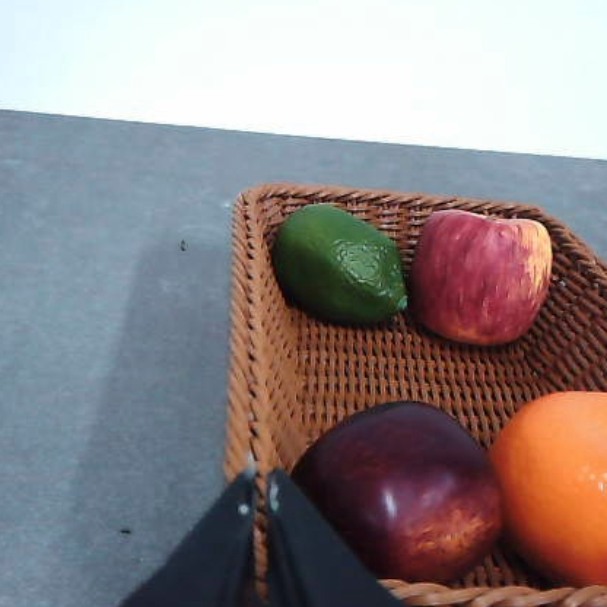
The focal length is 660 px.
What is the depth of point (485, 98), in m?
0.688
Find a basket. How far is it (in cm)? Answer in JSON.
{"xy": [301, 372], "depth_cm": 33.4}
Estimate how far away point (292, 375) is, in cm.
31.4
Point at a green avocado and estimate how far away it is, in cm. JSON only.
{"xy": [337, 266], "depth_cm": 34.8}
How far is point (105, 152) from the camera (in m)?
0.613
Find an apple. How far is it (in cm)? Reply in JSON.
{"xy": [479, 267], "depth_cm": 33.0}
